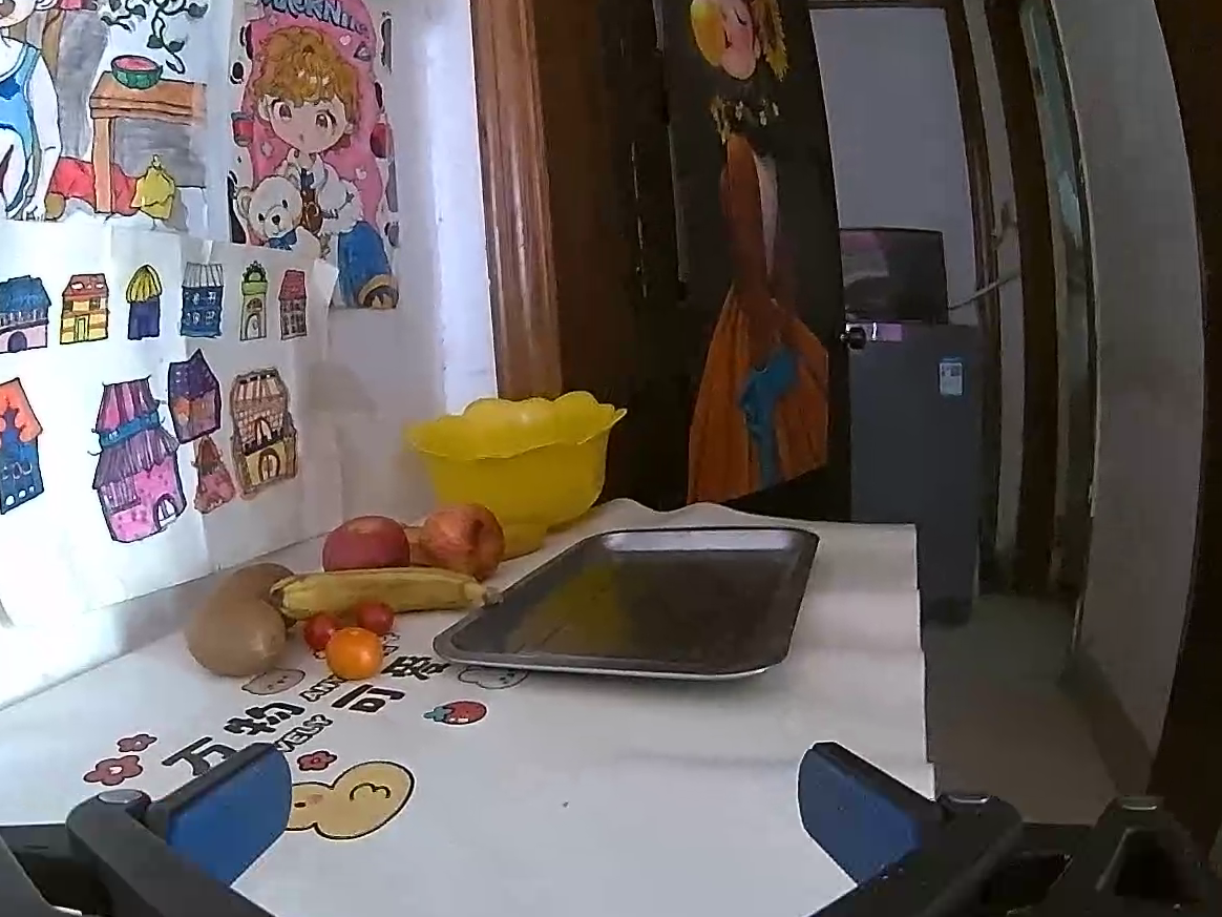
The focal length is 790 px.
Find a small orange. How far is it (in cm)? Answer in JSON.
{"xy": [354, 652], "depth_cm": 44.6}
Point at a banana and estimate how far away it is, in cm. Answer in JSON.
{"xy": [384, 588], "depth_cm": 54.3}
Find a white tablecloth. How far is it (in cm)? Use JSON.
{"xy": [589, 815], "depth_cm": 30.3}
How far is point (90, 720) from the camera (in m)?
0.39
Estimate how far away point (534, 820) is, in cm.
30.4
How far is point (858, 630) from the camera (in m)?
0.46
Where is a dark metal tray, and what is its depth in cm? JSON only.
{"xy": [640, 609], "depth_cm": 53.1}
